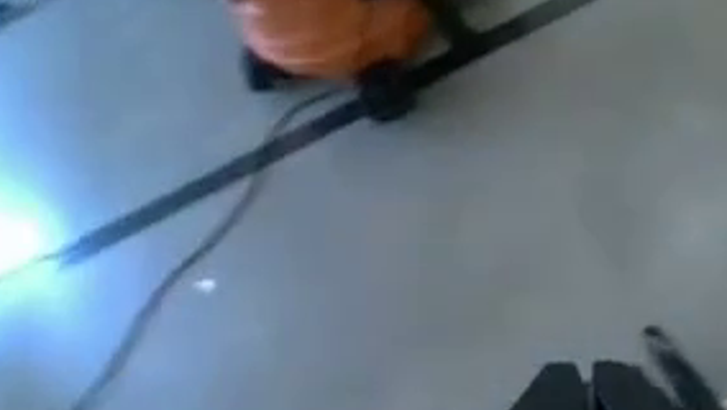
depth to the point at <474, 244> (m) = 1.65
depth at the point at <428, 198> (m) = 1.77
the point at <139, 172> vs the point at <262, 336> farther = point at <139, 172>
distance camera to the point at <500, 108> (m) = 1.81
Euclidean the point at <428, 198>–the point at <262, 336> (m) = 0.45
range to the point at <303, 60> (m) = 1.92
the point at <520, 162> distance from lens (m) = 1.70
